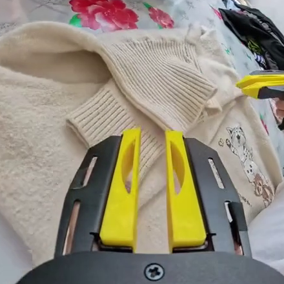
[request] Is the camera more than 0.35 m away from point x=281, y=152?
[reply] Yes
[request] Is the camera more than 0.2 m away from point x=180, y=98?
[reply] Yes
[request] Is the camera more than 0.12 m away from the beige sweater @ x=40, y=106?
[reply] Yes
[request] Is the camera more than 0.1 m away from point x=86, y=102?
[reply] Yes
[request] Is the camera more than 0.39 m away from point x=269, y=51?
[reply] Yes
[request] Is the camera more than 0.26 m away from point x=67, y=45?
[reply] No
